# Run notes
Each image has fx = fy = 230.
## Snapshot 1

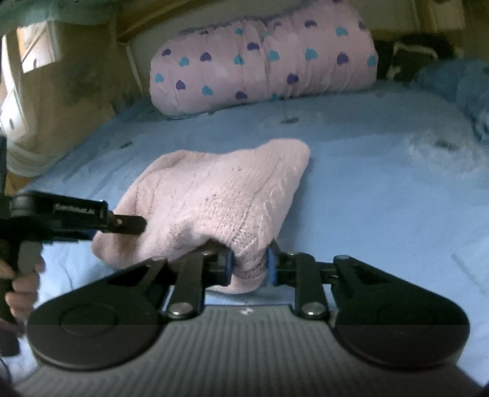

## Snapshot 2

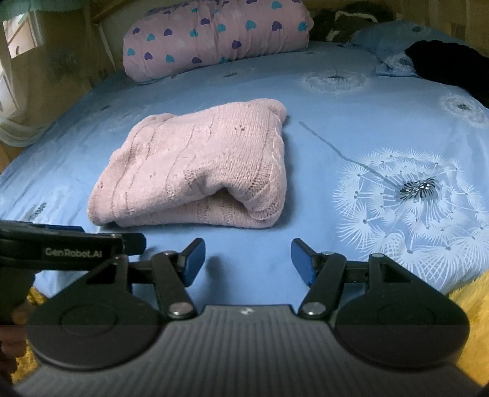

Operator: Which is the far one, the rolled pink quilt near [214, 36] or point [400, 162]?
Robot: The rolled pink quilt near [214, 36]
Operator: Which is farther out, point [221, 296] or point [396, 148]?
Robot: Point [396, 148]
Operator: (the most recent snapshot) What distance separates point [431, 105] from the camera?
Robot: 30.2cm
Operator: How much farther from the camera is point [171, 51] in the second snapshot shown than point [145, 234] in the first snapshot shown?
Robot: 63.7cm
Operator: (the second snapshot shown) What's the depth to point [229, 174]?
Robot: 16.2cm
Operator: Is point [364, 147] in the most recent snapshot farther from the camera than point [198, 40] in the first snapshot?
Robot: No
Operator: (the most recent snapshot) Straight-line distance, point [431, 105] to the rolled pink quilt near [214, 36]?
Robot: 81.2cm
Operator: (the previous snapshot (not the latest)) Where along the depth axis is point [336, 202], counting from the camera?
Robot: 25.4cm
